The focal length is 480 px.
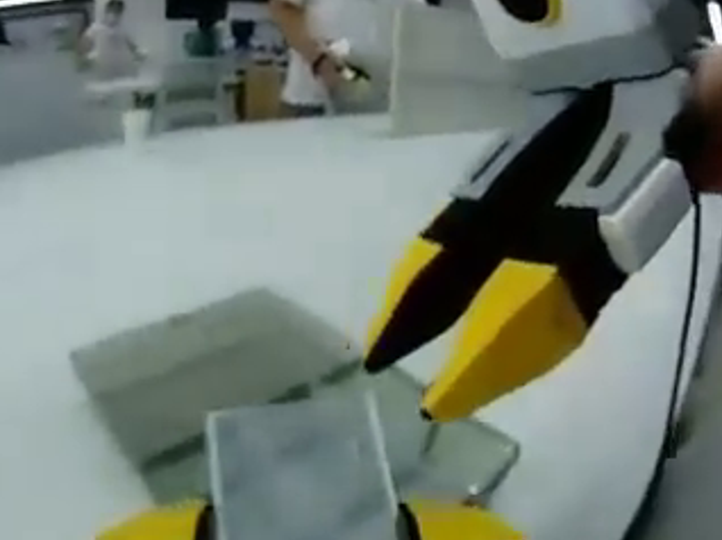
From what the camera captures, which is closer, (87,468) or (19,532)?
(19,532)

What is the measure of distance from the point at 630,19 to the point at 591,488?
0.891 feet

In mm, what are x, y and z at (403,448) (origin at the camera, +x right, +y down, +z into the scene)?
(23, 91, 237)

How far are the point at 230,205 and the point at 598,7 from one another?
1.994 feet

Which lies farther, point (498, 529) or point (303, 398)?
point (303, 398)

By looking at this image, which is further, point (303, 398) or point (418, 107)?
point (418, 107)

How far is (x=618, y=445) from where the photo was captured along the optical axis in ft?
0.99

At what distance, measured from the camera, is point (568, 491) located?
26.5 centimetres

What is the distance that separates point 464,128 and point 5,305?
1325 mm

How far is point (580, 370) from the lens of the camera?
384mm

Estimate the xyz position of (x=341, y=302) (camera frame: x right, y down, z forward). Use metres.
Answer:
(-0.018, 0.030, 0.448)

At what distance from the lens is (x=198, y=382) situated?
279mm

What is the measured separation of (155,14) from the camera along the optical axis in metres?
3.89

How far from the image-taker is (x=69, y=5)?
3679 millimetres

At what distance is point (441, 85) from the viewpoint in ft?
4.20

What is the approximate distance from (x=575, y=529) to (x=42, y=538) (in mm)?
306

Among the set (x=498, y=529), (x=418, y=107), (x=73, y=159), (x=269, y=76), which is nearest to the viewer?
(x=498, y=529)

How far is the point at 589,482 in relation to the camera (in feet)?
0.89

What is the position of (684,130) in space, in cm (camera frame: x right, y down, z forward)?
(9.9, -4.3, 11.8)

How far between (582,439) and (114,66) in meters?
3.82

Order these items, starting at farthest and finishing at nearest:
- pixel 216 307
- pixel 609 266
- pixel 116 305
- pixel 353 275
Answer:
pixel 353 275
pixel 116 305
pixel 216 307
pixel 609 266

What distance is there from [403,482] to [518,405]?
161 millimetres

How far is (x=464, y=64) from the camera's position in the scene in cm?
131.4
